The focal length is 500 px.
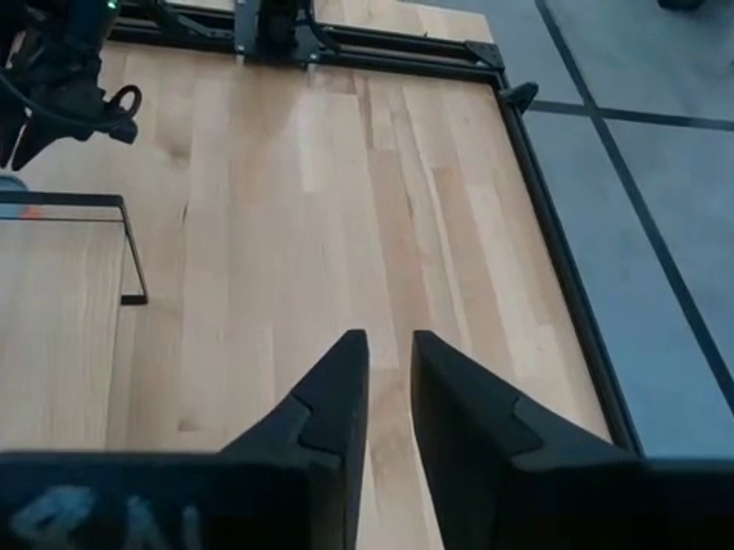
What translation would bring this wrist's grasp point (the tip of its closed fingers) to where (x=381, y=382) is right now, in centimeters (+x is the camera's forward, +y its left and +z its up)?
(43.1, -1.1, -9.9)

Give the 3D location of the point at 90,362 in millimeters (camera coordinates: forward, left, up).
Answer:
(332, 193, -61)

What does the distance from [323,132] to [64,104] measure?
344 mm

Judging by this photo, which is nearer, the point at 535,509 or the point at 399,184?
the point at 535,509

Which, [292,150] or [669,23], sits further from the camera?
[669,23]

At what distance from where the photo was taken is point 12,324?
32.8 centimetres

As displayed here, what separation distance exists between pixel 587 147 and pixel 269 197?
1.988 metres

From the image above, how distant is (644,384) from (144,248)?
1.694 m

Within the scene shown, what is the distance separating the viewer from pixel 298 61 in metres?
0.728

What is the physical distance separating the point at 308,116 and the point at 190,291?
31.5cm

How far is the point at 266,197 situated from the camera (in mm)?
614

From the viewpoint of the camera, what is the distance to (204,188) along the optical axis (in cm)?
59.5

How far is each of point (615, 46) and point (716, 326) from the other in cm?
162.7

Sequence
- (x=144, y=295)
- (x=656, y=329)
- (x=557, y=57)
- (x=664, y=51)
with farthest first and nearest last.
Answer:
(x=664, y=51) → (x=557, y=57) → (x=656, y=329) → (x=144, y=295)

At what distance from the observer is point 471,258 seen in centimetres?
65.4

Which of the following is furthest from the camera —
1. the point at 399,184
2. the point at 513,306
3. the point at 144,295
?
the point at 399,184

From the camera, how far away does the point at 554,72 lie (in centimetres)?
242.6

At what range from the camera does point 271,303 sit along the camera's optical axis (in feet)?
1.801

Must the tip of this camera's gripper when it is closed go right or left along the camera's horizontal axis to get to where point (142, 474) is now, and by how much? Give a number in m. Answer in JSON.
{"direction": "left", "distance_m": 0.019}

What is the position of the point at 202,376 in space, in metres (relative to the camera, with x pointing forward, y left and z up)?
(0.490, 0.167, -0.103)

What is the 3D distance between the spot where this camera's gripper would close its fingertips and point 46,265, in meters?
0.346

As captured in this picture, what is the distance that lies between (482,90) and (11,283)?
2.393 ft

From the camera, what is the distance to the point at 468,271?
64.3 cm

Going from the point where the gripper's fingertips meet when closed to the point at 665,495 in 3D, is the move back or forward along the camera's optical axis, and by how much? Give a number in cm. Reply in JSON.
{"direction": "back", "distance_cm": 7.3}

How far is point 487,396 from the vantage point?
7.6cm

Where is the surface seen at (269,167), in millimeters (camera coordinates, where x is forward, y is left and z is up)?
(637, 128, 141)

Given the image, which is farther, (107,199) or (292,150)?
(292,150)
